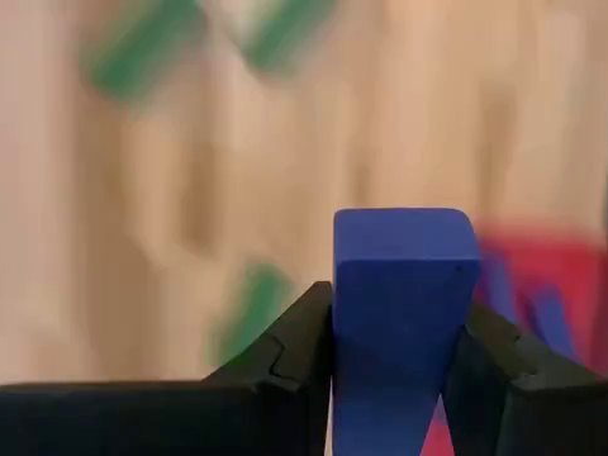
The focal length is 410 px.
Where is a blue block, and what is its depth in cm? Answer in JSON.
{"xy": [405, 248], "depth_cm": 7.1}
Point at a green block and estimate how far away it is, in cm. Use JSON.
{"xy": [146, 43], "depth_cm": 24.0}
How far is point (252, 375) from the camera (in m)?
0.060
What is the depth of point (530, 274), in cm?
33.1
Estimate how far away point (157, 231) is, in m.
0.255
